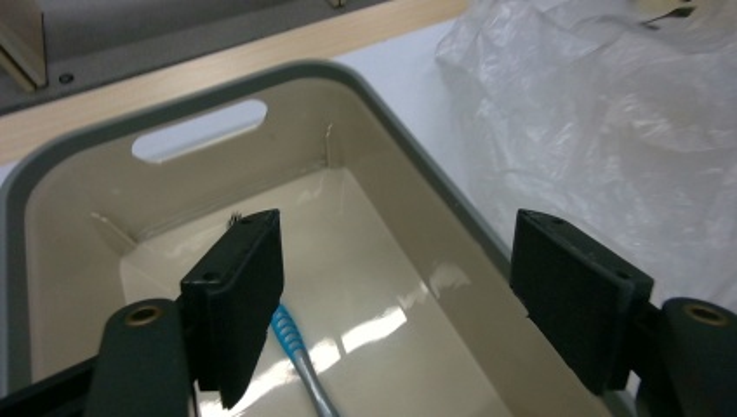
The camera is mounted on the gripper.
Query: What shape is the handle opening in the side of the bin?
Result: It is a long slot with rounded ends.
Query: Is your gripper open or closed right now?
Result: Your gripper is open, with a wide gap between its two black fingers.
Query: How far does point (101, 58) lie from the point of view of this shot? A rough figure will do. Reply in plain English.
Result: Roughly 148 centimeters.
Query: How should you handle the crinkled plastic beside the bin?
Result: Keep your fingers clear of it or pinch it gently, since thin plastic can snag and tear easily.
